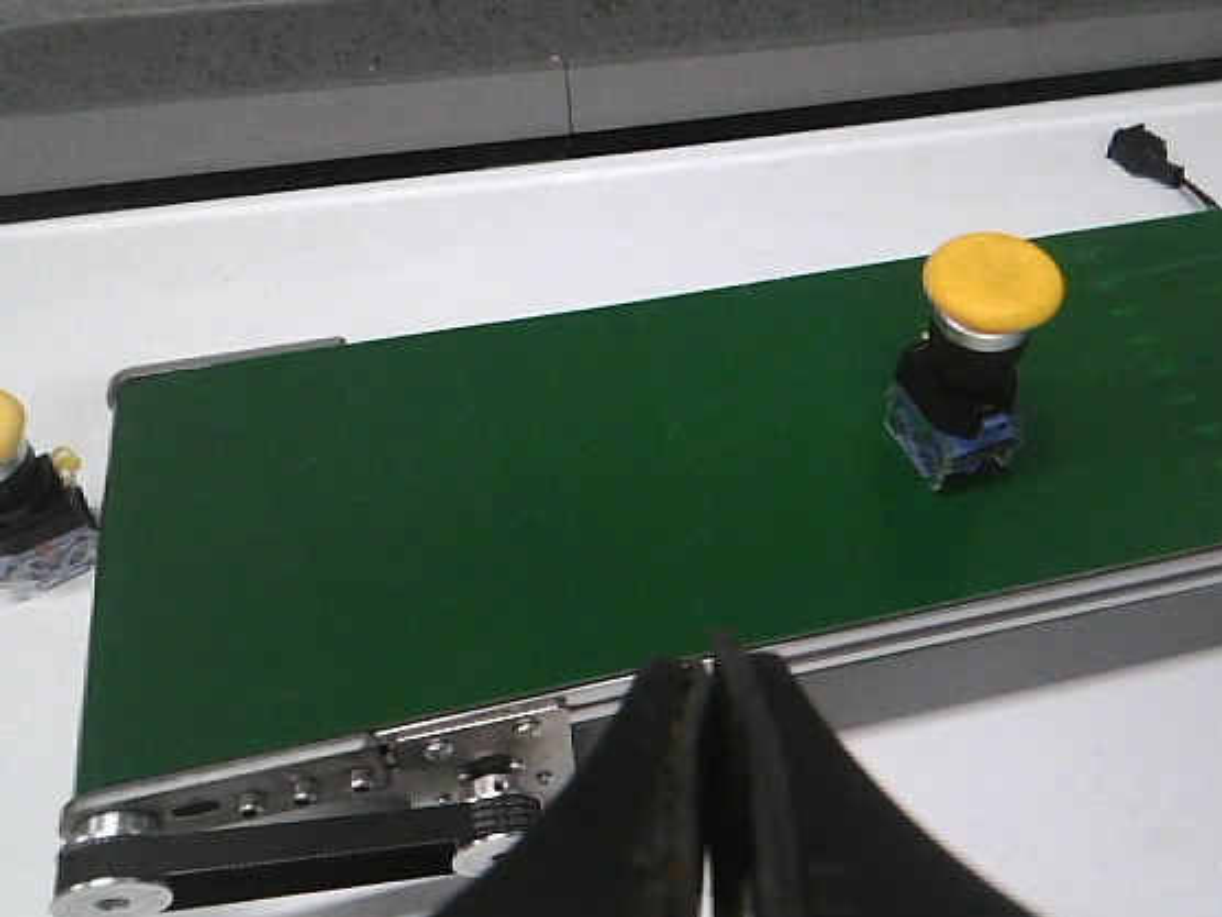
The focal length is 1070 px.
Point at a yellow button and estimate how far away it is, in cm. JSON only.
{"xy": [994, 284], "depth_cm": 29.2}
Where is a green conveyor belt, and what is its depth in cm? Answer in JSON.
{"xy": [379, 533], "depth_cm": 33.5}
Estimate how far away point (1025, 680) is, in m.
0.38
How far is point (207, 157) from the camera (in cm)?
53.1
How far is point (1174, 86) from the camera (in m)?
0.62
